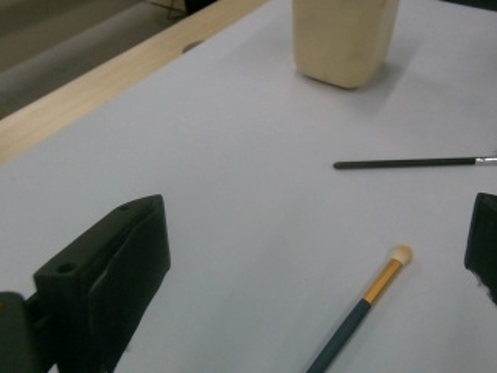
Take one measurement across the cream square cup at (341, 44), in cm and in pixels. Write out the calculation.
Physical span ≈ 9.2 cm
Opposite edges: (294, 44), (389, 44)
Apparent span = 389 - 294 = 95 px
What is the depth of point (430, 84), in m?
0.341
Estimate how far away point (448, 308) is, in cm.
19.9
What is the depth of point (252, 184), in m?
0.265
